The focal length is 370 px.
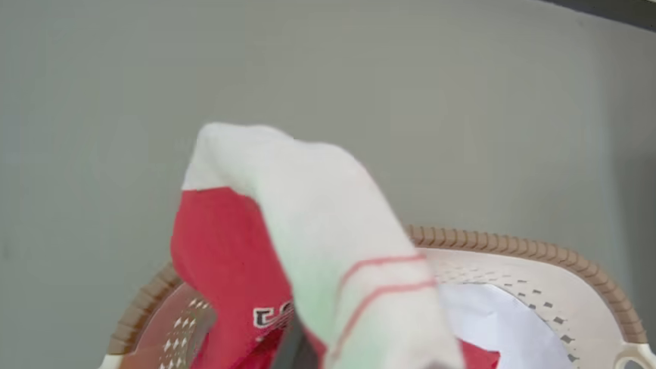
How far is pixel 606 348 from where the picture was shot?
0.732 feet

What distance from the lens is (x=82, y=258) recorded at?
31.1 cm

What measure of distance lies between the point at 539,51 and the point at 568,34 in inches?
2.28

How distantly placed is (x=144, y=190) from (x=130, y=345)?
0.654 ft

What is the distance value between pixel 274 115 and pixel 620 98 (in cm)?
42.9

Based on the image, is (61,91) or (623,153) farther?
(623,153)

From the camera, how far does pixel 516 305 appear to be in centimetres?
27.9

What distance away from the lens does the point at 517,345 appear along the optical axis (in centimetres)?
27.5

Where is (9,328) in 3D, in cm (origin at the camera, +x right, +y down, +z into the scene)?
(-25.5, 11.5, 28.9)

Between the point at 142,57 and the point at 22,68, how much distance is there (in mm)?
108

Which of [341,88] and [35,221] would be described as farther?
[341,88]

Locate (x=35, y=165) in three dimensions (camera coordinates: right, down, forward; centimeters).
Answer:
(-25.7, -1.7, 33.0)

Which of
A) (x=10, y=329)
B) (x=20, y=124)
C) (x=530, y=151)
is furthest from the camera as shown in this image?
(x=530, y=151)

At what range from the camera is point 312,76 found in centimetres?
39.4

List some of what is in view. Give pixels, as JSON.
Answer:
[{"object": "clothing", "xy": [221, 262]}]

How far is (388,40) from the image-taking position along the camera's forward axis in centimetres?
42.2

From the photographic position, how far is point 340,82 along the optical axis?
398mm

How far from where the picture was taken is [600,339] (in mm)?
227
